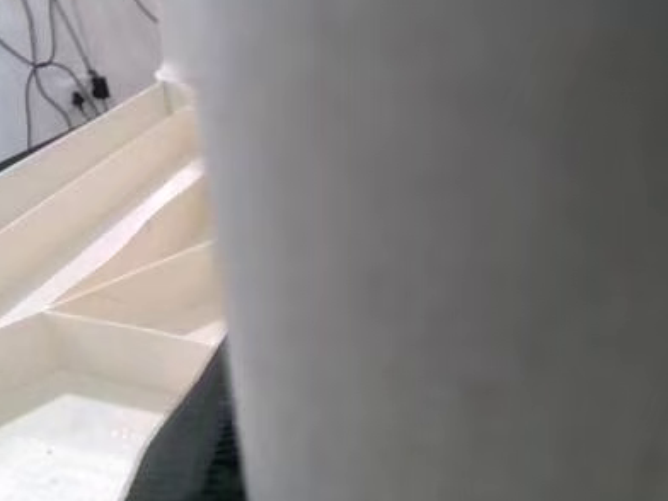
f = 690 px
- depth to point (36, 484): 25.7 centimeters
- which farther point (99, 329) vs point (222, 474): Point (99, 329)
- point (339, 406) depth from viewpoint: 6.2 centimeters
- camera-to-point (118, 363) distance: 29.8 centimeters
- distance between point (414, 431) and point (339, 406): 0.7 centimeters
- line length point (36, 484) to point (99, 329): 6.6 centimeters
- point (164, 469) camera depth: 7.4 centimeters
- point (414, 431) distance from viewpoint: 6.0 centimeters
